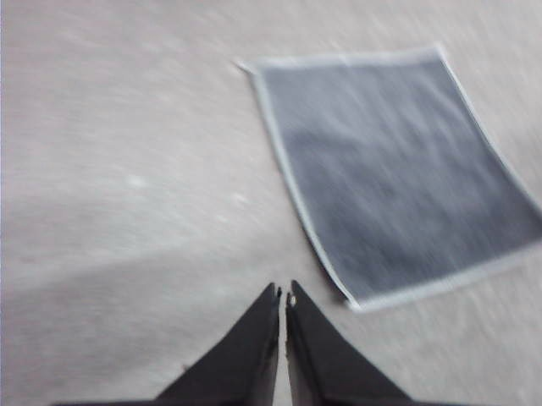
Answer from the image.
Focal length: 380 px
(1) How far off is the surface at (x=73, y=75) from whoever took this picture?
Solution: Approximately 12.5 inches.
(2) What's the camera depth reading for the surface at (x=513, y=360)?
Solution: Approximately 12.0 inches.
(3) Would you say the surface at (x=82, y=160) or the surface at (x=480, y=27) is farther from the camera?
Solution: The surface at (x=480, y=27).
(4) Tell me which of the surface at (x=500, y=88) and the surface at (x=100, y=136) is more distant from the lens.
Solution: The surface at (x=500, y=88).
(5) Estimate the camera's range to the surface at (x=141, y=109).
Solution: Approximately 12.6 inches.
